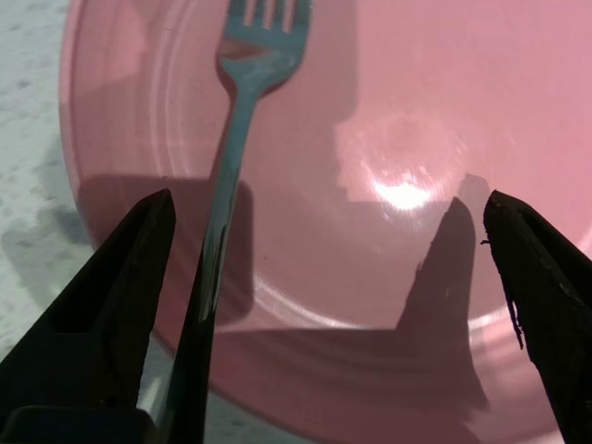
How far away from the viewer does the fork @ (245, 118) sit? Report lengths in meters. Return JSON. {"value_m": 0.127}
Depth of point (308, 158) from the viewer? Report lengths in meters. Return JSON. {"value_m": 0.131}
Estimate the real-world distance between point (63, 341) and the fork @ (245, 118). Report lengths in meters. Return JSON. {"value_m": 0.080}
